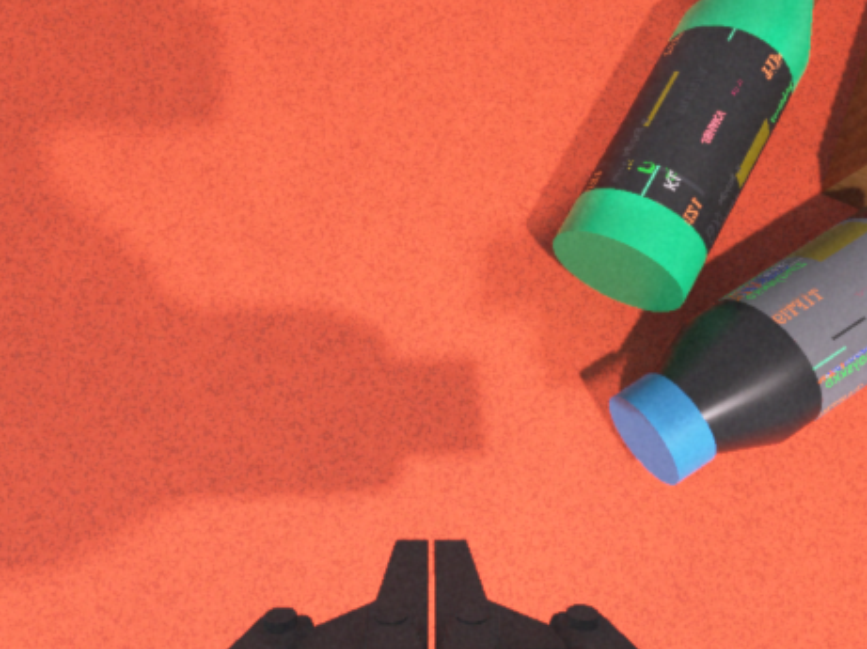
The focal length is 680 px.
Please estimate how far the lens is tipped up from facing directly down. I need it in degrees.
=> 12
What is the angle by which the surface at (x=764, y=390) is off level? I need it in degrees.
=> 24
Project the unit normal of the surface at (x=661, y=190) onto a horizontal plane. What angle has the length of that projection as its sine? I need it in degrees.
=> 9
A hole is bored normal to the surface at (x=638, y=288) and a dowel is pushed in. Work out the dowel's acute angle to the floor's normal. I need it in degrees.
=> 90
